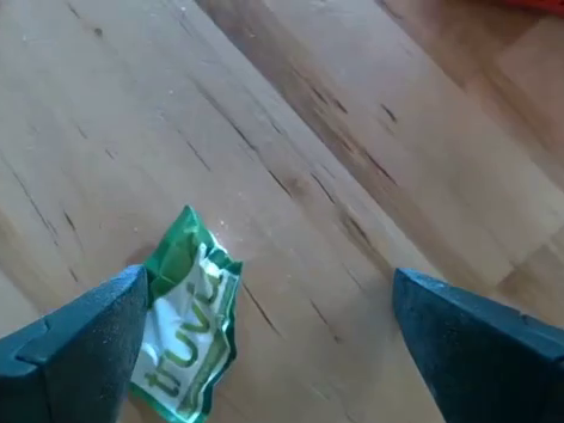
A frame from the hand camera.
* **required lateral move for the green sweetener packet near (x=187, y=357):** left
